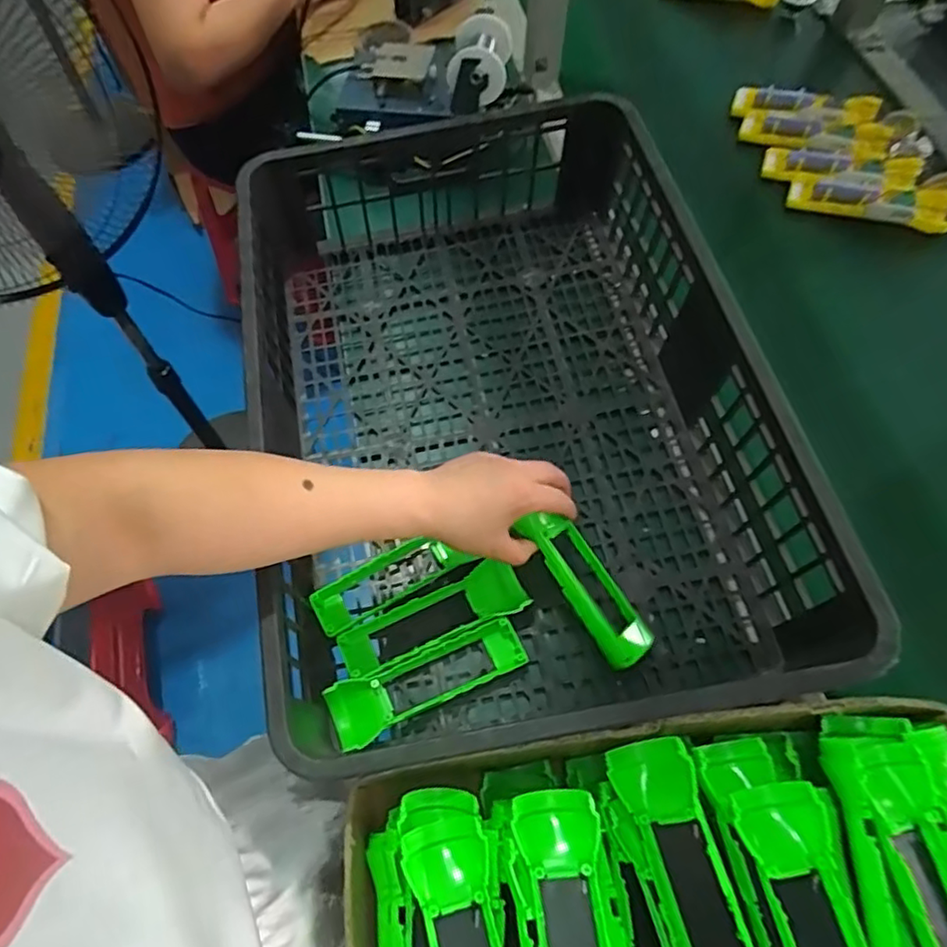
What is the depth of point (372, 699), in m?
0.502
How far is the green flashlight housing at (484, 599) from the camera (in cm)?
53.3
